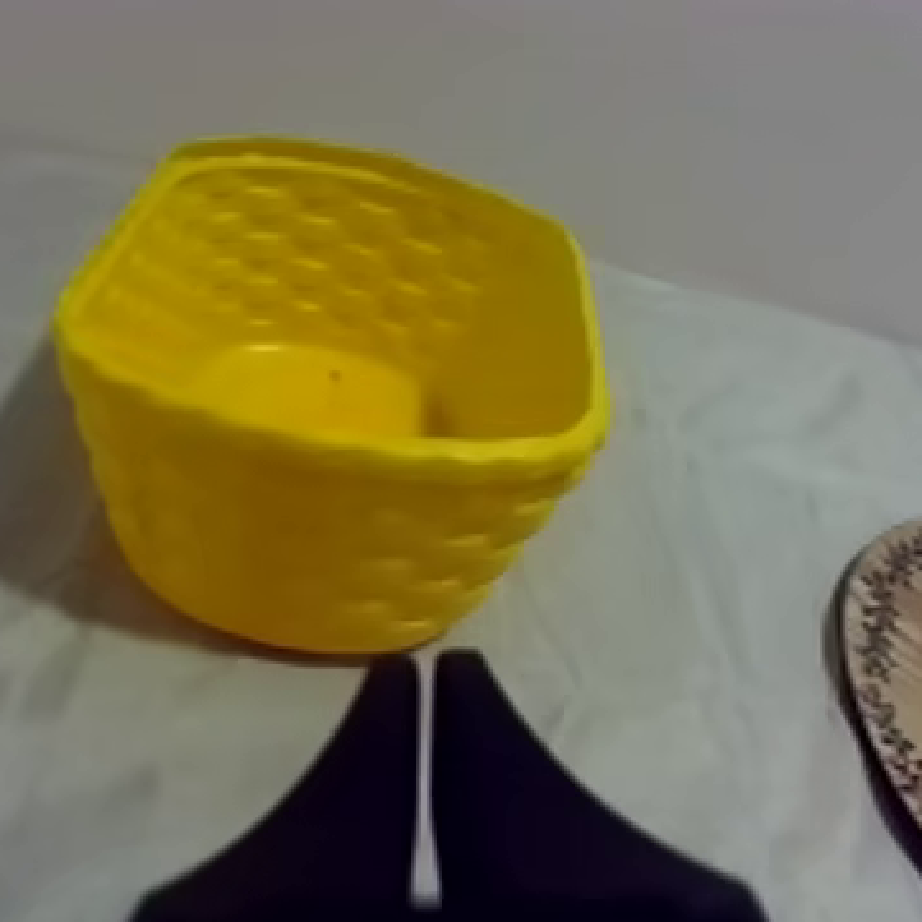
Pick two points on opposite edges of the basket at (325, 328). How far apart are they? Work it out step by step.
Real span ≈ 17.6 cm
Opposite edges: (60, 311), (574, 482)
Span in the image = √((574 - 60)² + (482 - 311)²) = 542 px
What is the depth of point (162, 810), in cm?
29.9
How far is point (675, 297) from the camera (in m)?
0.691
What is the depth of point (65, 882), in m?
0.270
